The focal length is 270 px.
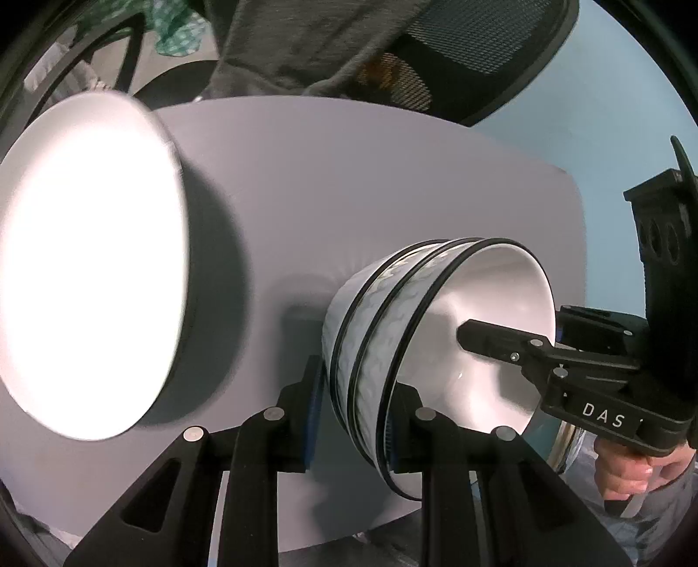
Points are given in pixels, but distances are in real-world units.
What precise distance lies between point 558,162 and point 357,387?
48.7 centimetres

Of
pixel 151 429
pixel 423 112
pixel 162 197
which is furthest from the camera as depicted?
pixel 423 112

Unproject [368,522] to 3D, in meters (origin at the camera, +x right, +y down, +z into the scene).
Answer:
(0.020, 0.229, 0.197)

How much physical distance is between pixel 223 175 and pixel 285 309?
0.09 m

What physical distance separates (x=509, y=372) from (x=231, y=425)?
0.17 meters

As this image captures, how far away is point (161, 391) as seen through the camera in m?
0.09

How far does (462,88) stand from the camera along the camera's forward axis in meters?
0.20

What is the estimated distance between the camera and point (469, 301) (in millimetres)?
142

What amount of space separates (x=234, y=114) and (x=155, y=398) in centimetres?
15.8

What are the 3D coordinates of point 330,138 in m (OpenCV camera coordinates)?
(-0.011, -0.098, 0.148)

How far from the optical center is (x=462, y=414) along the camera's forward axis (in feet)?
0.44

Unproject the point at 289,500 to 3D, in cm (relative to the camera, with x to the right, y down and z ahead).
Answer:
(-4.7, 16.5, 16.4)

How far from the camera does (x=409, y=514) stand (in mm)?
216

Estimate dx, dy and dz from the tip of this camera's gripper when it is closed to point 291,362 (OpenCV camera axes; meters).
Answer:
(-0.034, 0.006, 0.025)

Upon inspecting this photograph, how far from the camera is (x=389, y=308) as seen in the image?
0.280 feet

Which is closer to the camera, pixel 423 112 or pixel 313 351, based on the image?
pixel 313 351

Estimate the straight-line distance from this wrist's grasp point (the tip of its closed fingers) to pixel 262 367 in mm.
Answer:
54

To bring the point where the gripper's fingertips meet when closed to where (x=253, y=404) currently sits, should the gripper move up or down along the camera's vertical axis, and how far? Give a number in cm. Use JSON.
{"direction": "down", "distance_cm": 3.3}

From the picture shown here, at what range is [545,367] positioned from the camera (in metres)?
0.09

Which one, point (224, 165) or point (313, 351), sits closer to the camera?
point (224, 165)

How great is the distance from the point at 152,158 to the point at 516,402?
213mm

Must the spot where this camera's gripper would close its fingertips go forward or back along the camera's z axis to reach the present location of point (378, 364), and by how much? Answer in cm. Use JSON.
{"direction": "back", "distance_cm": 5.2}

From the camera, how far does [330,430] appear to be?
0.17 metres

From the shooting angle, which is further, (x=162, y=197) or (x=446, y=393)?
(x=446, y=393)

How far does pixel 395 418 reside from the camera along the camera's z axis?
0.08 meters

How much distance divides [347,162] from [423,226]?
6.8cm

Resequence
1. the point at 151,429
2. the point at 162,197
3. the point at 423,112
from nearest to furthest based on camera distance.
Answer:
the point at 162,197 → the point at 151,429 → the point at 423,112
